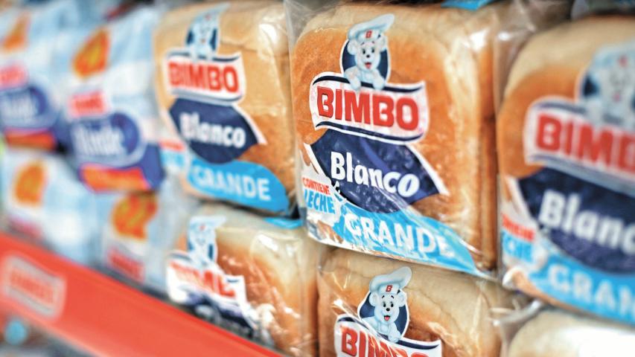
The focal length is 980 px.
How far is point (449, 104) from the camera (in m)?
0.44
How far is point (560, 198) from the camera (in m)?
0.41
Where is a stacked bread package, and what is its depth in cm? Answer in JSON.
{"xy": [115, 106], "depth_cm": 67.6}
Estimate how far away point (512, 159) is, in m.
0.43
